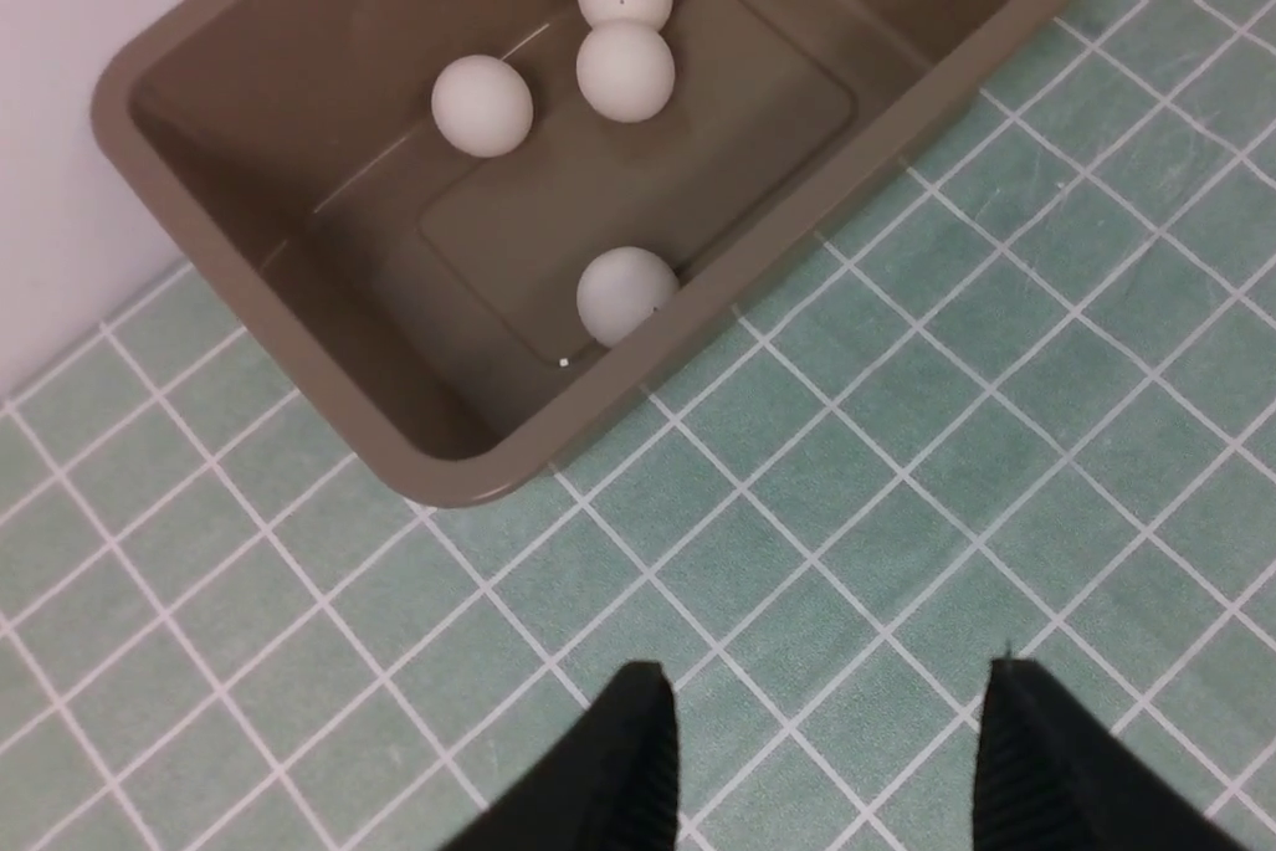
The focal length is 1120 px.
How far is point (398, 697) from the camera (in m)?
0.41
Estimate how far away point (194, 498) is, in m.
0.44
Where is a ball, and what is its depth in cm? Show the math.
Pixel: (482, 109)
Edge pixels: (431, 106), (532, 106)
Size in the image = 532 − 431 = 101 px
Real size ≈ 3.9 cm
Depth = focal length × real size ÷ size in the image = 1120 × 3.9 ÷ 101 = 43.2 cm
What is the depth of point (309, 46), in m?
0.43
